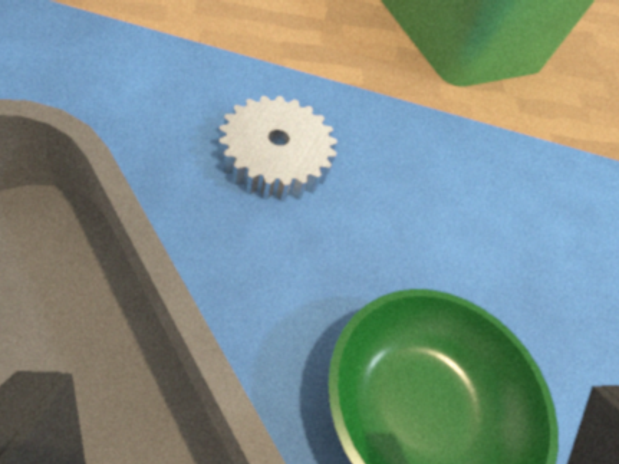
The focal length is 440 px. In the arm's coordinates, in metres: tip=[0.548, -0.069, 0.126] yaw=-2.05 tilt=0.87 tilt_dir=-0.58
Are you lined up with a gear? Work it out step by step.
Gear: pixel (273, 161)
Where the gripper would land if lowered straight down: (277, 459)
Offset right in the picture ≈ -0.005 m
Offset up in the picture ≈ 0.119 m
Picture right, in the arm's axes = (cos(yaw), sin(yaw)) = (cos(-2.05), sin(-2.05)) = (-0.461, -0.887)
Picture up, in the arm's axes = (-sin(yaw), cos(yaw)) = (0.887, -0.461)
Move = offset right × picture right + offset up × picture up = -0.005 × (-0.461, -0.887) + 0.119 × (0.887, -0.461) = (0.108, -0.050) m
Goal = tip + move = (0.548, -0.069) + (0.108, -0.050) = (0.656, -0.119) m
Distance to move = √(0.108² + (-0.050)²) = 0.119 m
Lined up (within 0.02 m)? 0.119 ≥ 0.02, so no
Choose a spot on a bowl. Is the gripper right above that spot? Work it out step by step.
Bowl: pixel (443, 408)
Where the gripper would land if lowered straight down: (277, 459)
Offset right in the picture ≈ 0.061 m
Offset up in the picture ≈ 0.018 m
Picture right, in the arm's axes = (cos(yaw), sin(yaw)) = (cos(-2.05), sin(-2.05)) = (-0.461, -0.887)
Picture up, in the arm's axes = (-sin(yaw), cos(yaw)) = (0.887, -0.461)
Move = offset right × picture right + offset up × picture up = 0.061 × (-0.461, -0.887) + 0.018 × (0.887, -0.461) = (-0.012, -0.062) m
Goal = tip + move = (0.548, -0.069) + (-0.012, -0.062) = (0.536, -0.131) m
Distance to move = √((-0.012)² + (-0.062)²) = 0.063 m
Lined up (within 0.02 m)? 0.063 ≥ 0.02, so no
